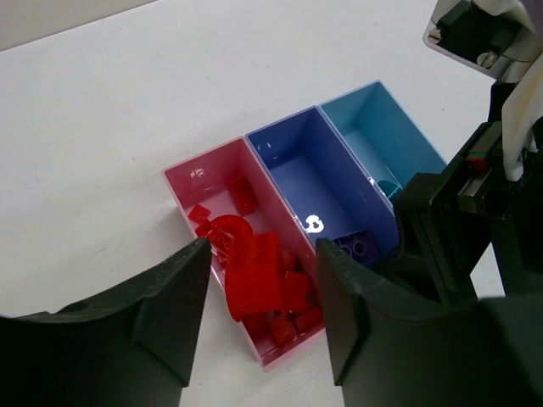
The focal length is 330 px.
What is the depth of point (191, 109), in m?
0.368
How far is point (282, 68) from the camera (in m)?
0.405
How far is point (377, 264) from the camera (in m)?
0.212
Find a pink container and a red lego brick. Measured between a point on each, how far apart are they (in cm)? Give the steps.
Pink container: at (198, 180), depth ≈ 29.6 cm
Red lego brick: at (240, 188), depth ≈ 31.7 cm
Offset in the image plane ≈ 3.6 cm
Depth offset = 31.7 − 29.6 = 2.1 cm
Straight-line distance = √(offset in the image plane² + depth offset²) = √(3.6² + 2.1²) = 4.2 cm
